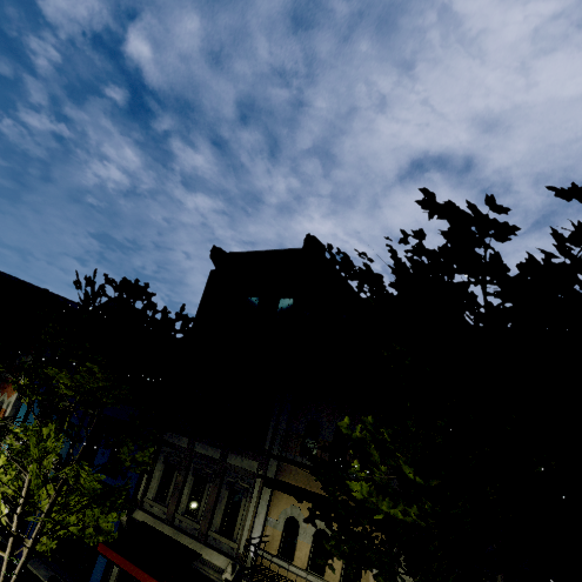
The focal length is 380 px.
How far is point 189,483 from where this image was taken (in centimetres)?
1281

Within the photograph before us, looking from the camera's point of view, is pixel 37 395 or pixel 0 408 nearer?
pixel 37 395

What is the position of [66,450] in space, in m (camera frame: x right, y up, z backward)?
(-10.07, -7.17, -16.27)

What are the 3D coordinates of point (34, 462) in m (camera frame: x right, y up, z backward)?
(-7.33, -4.91, -10.36)

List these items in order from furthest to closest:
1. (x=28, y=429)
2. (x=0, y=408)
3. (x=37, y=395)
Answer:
1. (x=0, y=408)
2. (x=37, y=395)
3. (x=28, y=429)

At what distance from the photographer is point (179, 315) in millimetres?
15075

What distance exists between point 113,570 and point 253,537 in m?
6.64

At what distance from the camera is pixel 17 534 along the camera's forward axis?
1046 centimetres

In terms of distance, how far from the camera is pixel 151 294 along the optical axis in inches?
468

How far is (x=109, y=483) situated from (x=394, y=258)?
47.4ft

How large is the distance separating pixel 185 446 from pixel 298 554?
553cm

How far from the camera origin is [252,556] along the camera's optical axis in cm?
1012

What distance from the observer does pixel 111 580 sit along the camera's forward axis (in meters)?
12.6

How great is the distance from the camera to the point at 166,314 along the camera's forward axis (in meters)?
14.8

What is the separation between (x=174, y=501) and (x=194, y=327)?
6573 millimetres

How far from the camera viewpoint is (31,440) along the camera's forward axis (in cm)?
1035

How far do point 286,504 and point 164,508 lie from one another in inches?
195

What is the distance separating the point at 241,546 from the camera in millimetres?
10818

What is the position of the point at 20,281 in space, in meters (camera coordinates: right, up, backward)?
(-21.64, 0.69, -29.77)

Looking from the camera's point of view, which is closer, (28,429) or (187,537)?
(28,429)

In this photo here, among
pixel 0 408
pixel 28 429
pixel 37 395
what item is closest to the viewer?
pixel 28 429

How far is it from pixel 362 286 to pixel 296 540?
30.3ft
